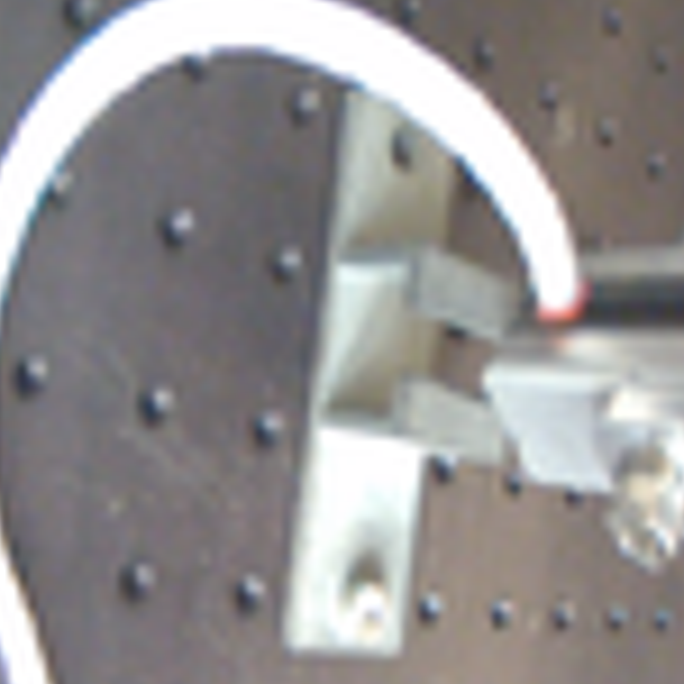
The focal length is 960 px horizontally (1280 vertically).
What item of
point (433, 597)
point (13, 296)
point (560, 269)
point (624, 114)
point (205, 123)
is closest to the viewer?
point (560, 269)

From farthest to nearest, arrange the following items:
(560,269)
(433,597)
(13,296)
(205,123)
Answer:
1. (433,597)
2. (205,123)
3. (13,296)
4. (560,269)

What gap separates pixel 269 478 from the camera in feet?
0.593

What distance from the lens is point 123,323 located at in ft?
0.531

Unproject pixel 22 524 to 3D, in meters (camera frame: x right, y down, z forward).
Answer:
(-0.053, 0.022, 0.151)

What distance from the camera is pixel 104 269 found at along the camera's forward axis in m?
0.160

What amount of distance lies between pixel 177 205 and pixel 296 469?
4.5cm

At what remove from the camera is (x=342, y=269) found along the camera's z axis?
7.38 inches

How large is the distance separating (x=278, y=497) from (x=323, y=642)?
0.024 metres

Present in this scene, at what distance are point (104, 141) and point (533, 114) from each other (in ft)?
0.368

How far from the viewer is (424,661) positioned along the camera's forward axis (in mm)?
207

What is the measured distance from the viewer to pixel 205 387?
172 mm

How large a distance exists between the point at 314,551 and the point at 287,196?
0.170ft

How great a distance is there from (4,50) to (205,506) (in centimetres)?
7.0

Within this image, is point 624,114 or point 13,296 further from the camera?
point 624,114

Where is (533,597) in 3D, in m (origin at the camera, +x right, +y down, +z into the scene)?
(0.047, 0.047, 0.229)

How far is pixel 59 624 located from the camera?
155mm

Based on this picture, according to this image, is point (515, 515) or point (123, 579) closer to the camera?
point (123, 579)

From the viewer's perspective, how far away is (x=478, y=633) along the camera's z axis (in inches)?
8.57

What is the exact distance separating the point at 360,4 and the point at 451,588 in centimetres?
9.8

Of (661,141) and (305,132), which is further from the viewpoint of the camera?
(661,141)

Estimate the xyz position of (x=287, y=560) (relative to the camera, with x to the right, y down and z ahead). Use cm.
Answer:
(-1.1, 3.2, 18.4)

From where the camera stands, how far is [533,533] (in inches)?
9.01
